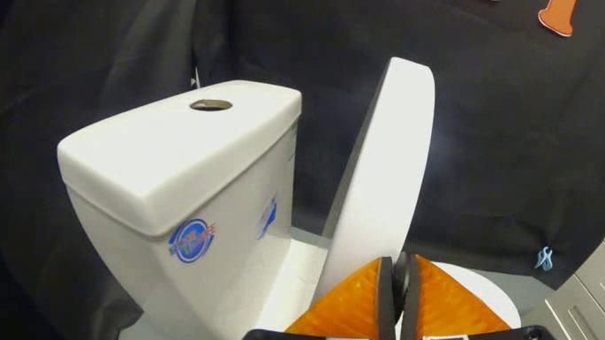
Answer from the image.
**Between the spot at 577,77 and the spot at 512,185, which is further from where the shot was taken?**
The spot at 512,185 is the more distant one.

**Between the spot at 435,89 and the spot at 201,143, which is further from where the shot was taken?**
The spot at 435,89 is the more distant one.

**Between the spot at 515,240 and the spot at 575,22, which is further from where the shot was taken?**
The spot at 515,240 is the more distant one.

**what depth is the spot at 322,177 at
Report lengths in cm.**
It's 125.0 cm away.

